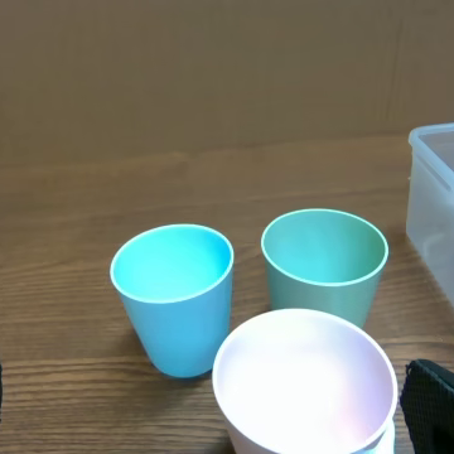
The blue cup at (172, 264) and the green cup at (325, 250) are 11.0 cm apart.
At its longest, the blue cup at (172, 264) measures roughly 10.1 cm.
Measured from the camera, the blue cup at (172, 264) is 29.0 cm away.
